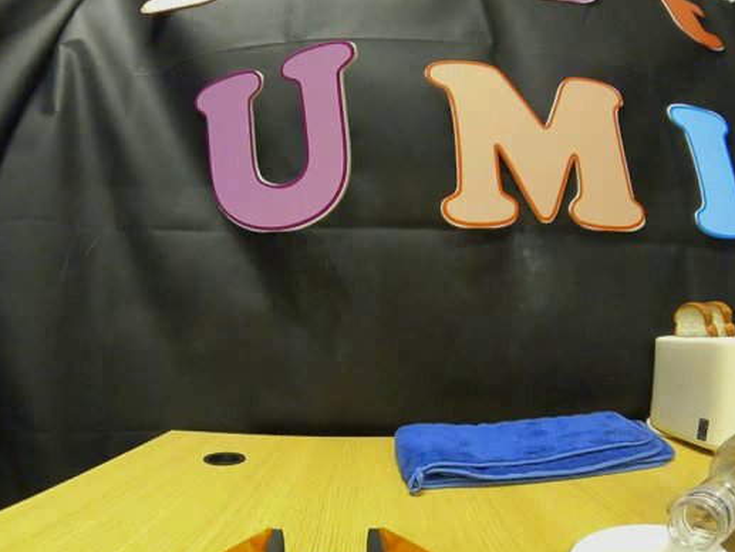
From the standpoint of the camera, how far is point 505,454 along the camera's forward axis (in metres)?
0.479

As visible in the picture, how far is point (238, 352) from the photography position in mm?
669

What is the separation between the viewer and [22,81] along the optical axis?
0.520m

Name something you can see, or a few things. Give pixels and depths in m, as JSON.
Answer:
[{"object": "folded blue towel", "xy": [525, 450], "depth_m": 0.488}, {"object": "white toaster", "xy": [714, 384], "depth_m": 0.413}, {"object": "wooden table", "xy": [103, 542], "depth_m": 0.244}]

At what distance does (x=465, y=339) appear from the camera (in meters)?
0.641

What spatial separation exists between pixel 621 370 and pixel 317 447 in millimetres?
482

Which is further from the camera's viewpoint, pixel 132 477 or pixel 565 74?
pixel 565 74

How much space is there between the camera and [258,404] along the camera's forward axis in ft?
2.174

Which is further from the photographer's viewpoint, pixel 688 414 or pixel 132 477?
pixel 688 414

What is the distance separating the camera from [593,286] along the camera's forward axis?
628 mm

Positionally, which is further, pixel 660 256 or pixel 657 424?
pixel 660 256

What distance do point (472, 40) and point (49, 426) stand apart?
3.216 ft

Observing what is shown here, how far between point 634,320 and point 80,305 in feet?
2.807

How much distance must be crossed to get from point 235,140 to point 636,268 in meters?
0.658

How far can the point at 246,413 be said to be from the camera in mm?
662

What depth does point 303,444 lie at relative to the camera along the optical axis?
596 millimetres

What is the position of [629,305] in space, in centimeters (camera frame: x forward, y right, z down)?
(62.1, 40.5, 3.8)

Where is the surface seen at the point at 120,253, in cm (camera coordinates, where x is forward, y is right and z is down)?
(64.7, -38.9, -5.0)
